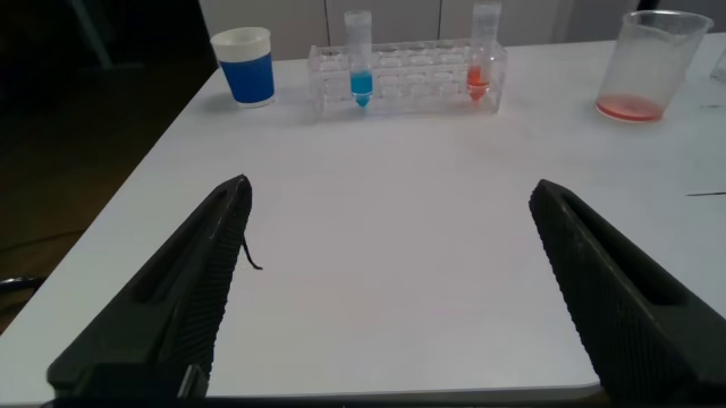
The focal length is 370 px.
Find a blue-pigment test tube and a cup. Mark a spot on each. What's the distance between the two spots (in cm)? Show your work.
Blue-pigment test tube: at (356, 17), depth ≈ 41.4 cm
Cup: at (241, 44), depth ≈ 45.4 cm
Gap across the image ≈ 14.5 cm
Depth gap = 45.4 - 41.4 = 4.0 cm
Distance = √(gap across the image² + depth gap²) = √(14.5² + 4.0²) = 15.0 cm
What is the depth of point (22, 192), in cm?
176.1
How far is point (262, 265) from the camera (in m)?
0.29
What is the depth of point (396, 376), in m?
0.22
